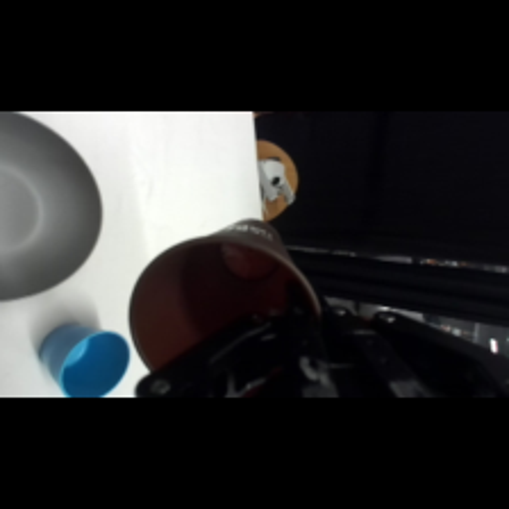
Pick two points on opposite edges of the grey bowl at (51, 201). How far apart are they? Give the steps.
Physical span ≈ 15.9 cm
Edges: (51, 132), (51, 287)
Apparent span = 287 - 132 = 155 px
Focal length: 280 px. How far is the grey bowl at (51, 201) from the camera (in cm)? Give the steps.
Depth = focal length × physical span / apparent span = 280 × 15.9 / 155 = 28.7 cm
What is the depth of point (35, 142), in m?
0.285
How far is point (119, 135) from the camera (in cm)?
38.1
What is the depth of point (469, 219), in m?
1.159
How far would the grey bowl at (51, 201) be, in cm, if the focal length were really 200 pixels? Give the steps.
Depth = focal length × physical span / apparent span = 200 × 15.9 / 155 = 20.5 cm
